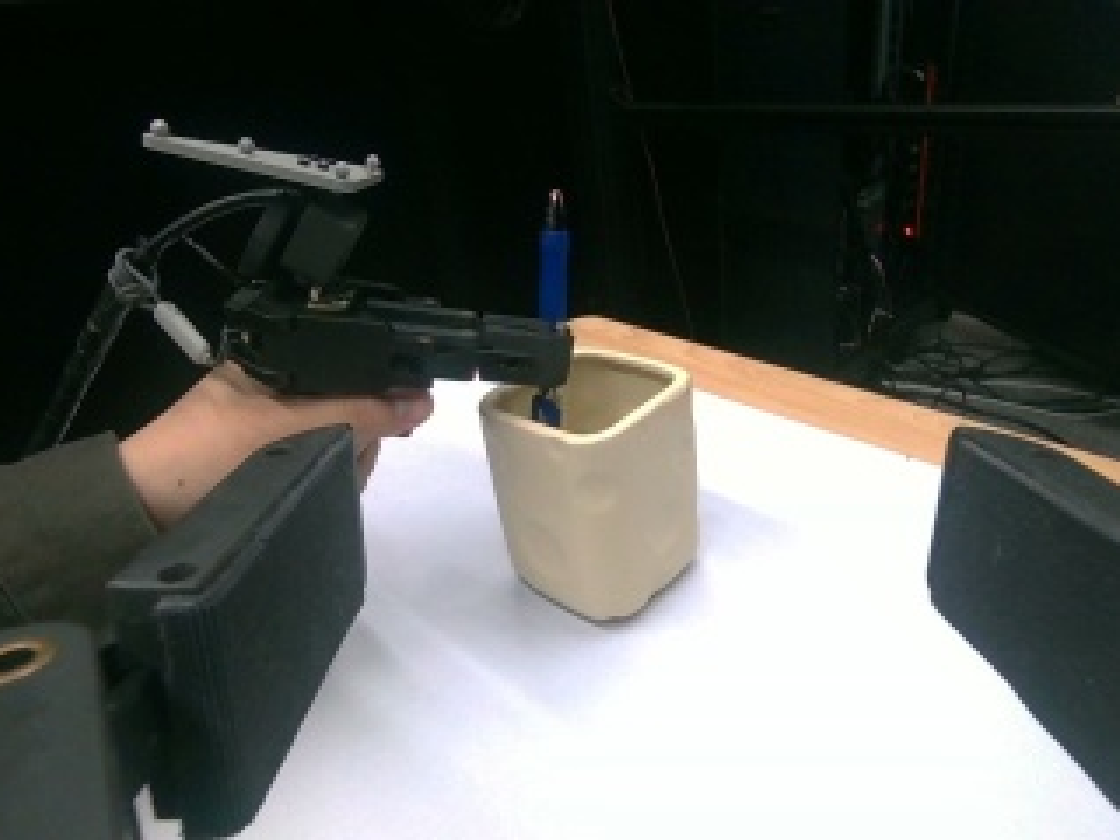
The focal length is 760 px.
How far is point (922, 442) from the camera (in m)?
0.516
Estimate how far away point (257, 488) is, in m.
0.082
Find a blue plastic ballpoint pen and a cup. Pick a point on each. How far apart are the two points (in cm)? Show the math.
Blue plastic ballpoint pen: at (554, 222), depth ~ 31.8 cm
Cup: at (593, 477), depth ~ 32.4 cm
Difference in the image plane ~ 10.8 cm
Depth difference = 32.4 - 31.8 = 0.6 cm
Distance = sqrt(difference in the image plane**2 + depth difference**2) = sqrt(10.8**2 + 0.6**2) = 10.8 cm
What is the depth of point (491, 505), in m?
0.475
